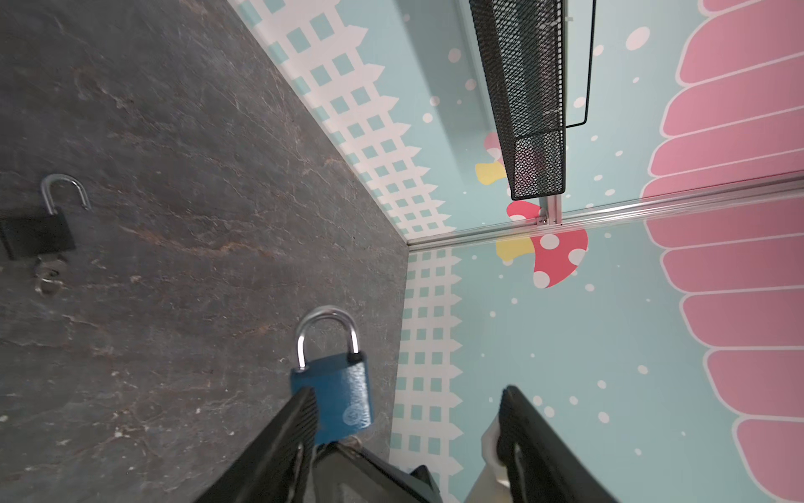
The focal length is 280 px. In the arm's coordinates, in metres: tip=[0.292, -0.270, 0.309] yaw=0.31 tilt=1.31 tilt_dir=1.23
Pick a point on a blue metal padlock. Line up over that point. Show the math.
Blue metal padlock: at (336, 374)
Where the gripper would land: (19, 391)
Error right in the image ≈ 0.024 m
Error up in the image ≈ 0.009 m
Image right, in the arm's axes = (cos(yaw), sin(yaw)) = (cos(0.31), sin(0.31)) = (0.952, 0.305)
Image up, in the arm's axes = (-sin(yaw), cos(yaw)) = (-0.305, 0.952)
Move = error right × image right + error up × image up = 0.024 × (0.952, 0.305) + 0.009 × (-0.305, 0.952) = (0.020, 0.016) m
New position = tip + move = (0.292, -0.270) + (0.020, 0.016) = (0.312, -0.254) m
Distance to move = √(0.020² + 0.016²) = 0.026 m
Lined up before moving (within 0.02 m)? 0.026 ≥ 0.02, so no
